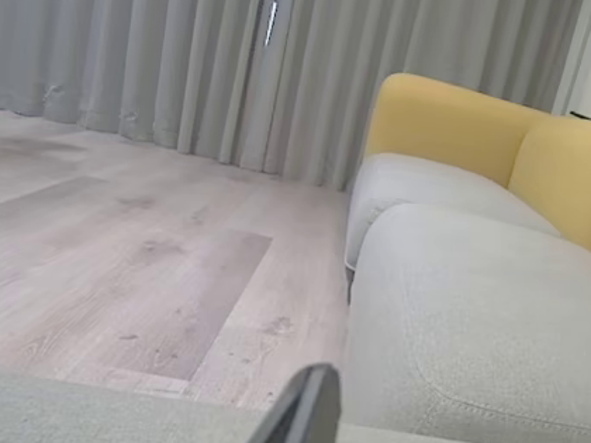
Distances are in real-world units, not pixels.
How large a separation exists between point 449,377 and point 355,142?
10.222ft

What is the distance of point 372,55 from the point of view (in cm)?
363.9

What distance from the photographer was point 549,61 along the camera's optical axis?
3561mm

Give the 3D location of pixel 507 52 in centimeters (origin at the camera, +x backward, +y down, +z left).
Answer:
(-357.1, -88.2, -108.3)

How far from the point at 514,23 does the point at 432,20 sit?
41.9cm

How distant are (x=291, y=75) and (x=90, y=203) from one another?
5.213 feet

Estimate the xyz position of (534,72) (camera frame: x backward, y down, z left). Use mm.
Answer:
(-3578, -796, -1235)

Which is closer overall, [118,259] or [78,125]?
[118,259]

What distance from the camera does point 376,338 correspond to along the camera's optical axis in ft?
2.840

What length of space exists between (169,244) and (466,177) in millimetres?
1002

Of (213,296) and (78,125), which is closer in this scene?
(213,296)

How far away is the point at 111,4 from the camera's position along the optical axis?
370.9cm

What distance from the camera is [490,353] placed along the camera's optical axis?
68.5cm

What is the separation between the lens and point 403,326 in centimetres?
79.9

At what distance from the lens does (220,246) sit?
220.7cm

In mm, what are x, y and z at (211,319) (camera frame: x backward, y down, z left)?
(-1609, 221, 182)

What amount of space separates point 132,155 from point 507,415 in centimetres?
293.4

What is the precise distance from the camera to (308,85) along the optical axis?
145.39 inches

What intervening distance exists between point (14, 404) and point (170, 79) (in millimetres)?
3441

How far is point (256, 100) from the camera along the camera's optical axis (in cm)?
372.5
